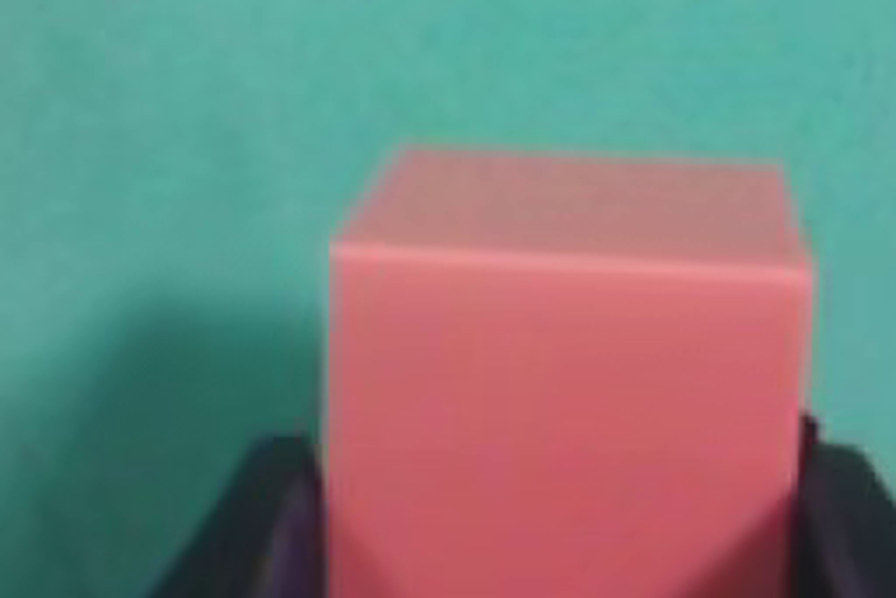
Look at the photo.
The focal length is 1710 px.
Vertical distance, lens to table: 7.6 inches
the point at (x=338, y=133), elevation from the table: 0.0 inches
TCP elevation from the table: 2.7 inches
